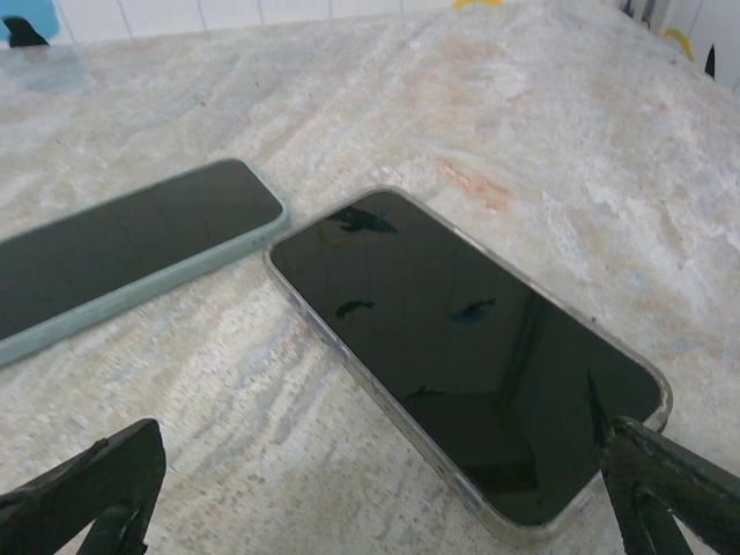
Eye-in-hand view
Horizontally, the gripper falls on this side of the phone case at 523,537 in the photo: left
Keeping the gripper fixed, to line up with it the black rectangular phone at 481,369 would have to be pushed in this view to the left.
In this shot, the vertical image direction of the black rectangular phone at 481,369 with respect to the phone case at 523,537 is up.
